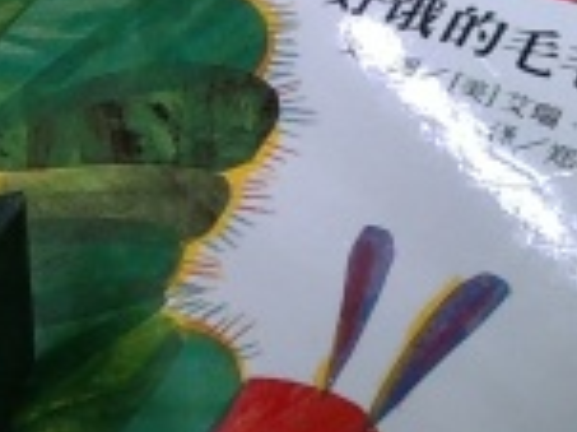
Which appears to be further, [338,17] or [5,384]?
[338,17]

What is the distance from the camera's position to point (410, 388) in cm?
8.6

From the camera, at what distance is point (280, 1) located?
0.371 ft

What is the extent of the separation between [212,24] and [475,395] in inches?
2.35

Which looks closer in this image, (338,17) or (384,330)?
(384,330)

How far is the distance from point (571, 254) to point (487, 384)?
1.8 centimetres

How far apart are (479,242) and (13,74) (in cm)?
6.6

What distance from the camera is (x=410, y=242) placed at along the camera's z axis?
9.3cm

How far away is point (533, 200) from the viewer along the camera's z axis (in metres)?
0.094

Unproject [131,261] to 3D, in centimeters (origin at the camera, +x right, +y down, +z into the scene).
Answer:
(-1.8, 0.5, 9.6)

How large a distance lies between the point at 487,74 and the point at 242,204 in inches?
1.35

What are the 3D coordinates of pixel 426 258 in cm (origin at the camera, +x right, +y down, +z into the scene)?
(1.5, 0.5, 9.2)

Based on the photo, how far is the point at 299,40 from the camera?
10.8 cm

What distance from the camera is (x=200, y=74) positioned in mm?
107

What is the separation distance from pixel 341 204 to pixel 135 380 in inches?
1.19

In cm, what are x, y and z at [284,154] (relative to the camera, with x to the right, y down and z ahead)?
(-0.1, -0.7, 10.0)

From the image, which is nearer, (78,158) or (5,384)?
(5,384)

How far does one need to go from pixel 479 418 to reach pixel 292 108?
43 mm

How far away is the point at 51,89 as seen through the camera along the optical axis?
0.109 m

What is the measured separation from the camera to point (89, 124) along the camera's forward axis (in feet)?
0.345

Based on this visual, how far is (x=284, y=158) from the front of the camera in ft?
0.328
